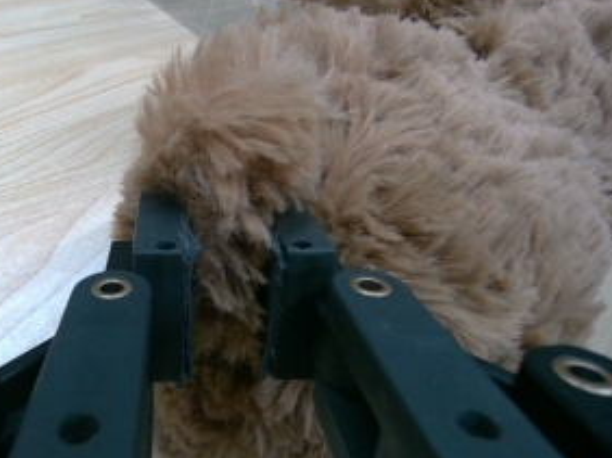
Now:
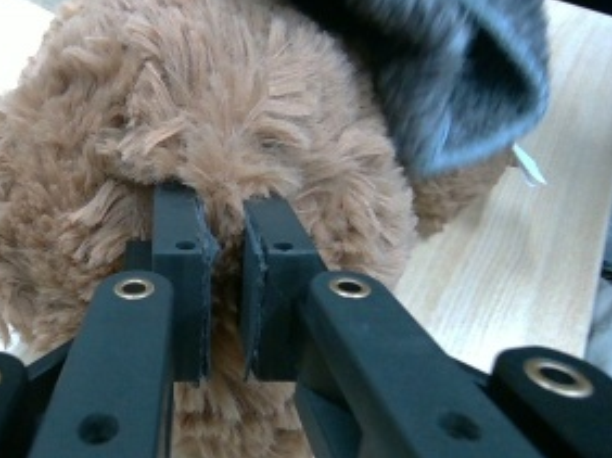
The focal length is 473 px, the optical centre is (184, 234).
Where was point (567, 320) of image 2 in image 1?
out of view
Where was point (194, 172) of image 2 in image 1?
[466, 233]
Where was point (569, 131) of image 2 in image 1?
out of view
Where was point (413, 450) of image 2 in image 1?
on the gripper
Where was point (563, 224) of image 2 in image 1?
out of view
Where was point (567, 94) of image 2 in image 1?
out of view
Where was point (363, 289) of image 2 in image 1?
on the gripper
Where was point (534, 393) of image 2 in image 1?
on the gripper
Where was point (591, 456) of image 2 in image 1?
on the gripper
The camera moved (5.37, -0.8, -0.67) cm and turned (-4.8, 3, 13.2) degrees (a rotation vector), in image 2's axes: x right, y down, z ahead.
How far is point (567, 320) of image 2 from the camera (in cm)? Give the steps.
Match in image 1: out of view, so can't triangulate
Estimated depth ~ 20.1 cm
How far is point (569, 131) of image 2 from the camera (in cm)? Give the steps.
Match in image 1: out of view, so can't triangulate
Estimated depth ~ 28.8 cm
